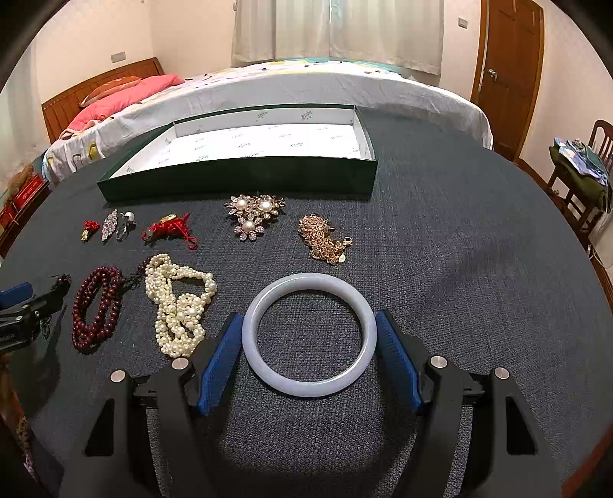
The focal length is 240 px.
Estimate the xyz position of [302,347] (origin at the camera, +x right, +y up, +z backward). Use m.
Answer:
(-0.004, -0.046, -0.113)

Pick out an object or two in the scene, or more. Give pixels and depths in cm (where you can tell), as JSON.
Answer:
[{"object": "pale jade bangle", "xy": [308, 335]}, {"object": "bed", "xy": [307, 84], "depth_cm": 45.1}, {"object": "gold chain", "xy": [324, 239]}, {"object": "pearl strand", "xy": [178, 303]}, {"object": "red cord charm", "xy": [169, 230]}]

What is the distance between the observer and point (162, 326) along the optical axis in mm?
112

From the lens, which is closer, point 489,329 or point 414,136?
point 489,329

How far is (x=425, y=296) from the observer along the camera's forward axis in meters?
0.130

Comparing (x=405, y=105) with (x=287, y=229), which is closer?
(x=287, y=229)

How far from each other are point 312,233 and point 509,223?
0.208 m

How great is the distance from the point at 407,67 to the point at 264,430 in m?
2.060

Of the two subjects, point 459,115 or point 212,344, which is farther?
point 459,115

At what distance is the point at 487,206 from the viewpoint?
0.196 meters

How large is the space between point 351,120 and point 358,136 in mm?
72

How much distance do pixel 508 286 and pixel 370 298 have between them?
116 millimetres

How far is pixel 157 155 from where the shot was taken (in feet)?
0.970

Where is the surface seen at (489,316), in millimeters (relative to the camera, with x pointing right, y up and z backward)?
(116, -39, -116)

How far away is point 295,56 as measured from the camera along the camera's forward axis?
1298mm

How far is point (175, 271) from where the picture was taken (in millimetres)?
140

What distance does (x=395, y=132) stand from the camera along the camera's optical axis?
334mm

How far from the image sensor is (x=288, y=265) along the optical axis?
148 millimetres
